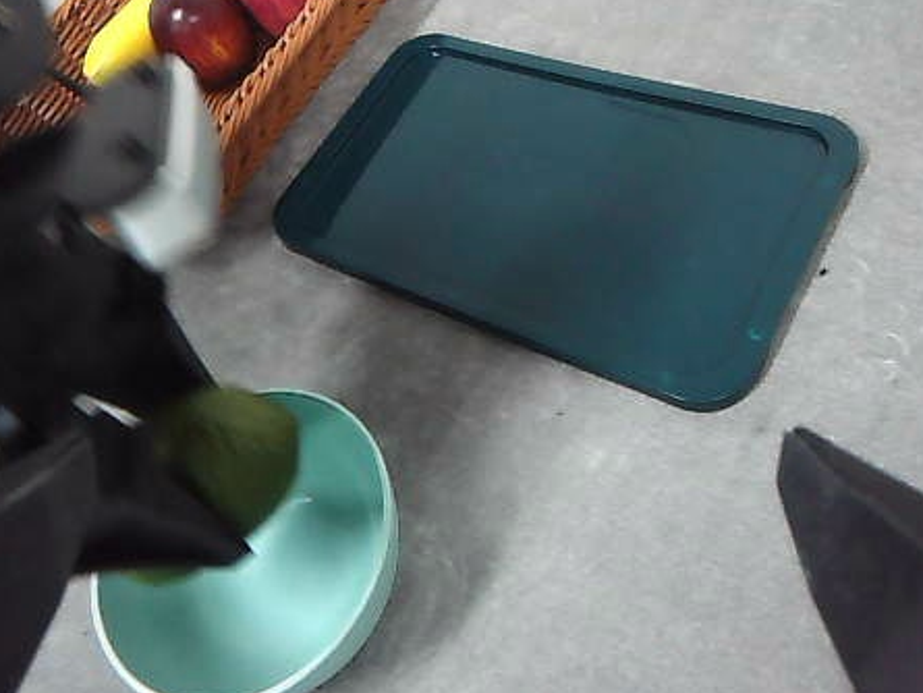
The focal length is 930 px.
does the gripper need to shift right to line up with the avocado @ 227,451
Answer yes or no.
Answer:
no
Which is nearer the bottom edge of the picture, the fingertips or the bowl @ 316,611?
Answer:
the bowl @ 316,611
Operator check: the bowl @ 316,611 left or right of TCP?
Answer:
left
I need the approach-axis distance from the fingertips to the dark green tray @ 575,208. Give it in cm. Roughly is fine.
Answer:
33 centimeters
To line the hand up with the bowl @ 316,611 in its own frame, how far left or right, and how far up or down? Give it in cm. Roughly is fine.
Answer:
left 5 centimeters, down 20 centimeters
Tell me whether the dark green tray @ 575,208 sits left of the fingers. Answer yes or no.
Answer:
no
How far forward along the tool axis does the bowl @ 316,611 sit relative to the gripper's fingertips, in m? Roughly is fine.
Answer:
0.19 meters
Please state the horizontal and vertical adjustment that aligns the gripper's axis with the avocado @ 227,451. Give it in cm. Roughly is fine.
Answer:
left 7 centimeters, down 10 centimeters
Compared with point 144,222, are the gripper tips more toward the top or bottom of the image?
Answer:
bottom
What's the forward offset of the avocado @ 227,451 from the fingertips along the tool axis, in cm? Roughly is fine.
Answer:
15 centimeters
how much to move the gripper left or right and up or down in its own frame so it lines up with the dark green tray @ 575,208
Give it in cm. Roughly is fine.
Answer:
right 7 centimeters, down 8 centimeters
